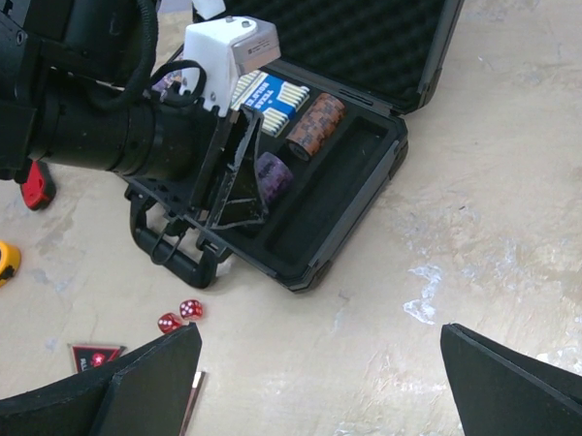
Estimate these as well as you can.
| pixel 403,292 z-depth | 412 millimeters |
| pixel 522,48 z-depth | 487 millimeters |
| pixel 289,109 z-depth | 468 millimeters |
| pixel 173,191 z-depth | 342 millimeters |
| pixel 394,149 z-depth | 422 millimeters |
